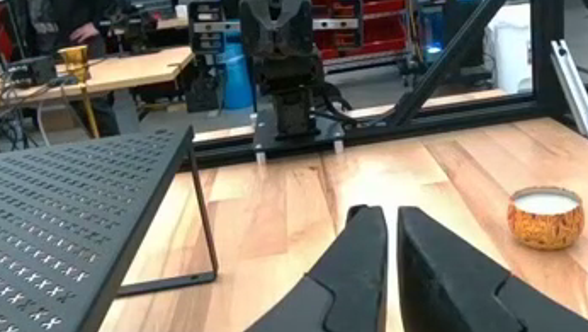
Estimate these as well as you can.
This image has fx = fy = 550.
Could you estimate how far pixel column 147, row 194 is from the camera? No need to be exact.
Answer: 33 cm
Could you estimate how far pixel column 208, row 314 is from the camera? No need to be exact.
Answer: 45 cm
Could you estimate how far pixel column 36, row 268 is from the camera? No need to be exact.
Answer: 26 cm
Could you estimate how far pixel column 439, row 208 is from the camera? No need to be exact.
Answer: 55 cm
Could you estimate how far pixel column 247, row 43 is from the camera? No need to be exact.
Answer: 56 cm
